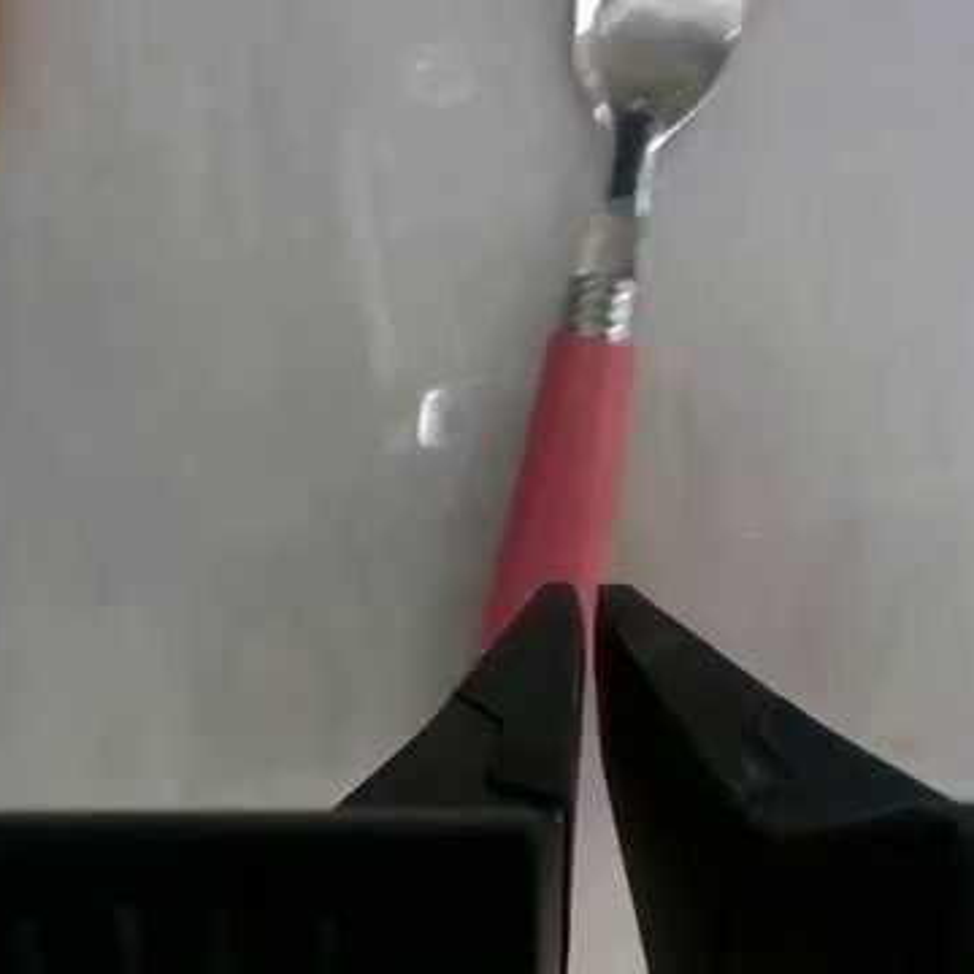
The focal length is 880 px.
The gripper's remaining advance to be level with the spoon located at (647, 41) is 2.3 in.
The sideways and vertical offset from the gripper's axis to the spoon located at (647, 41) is 0.4 in right and 2.9 in up.
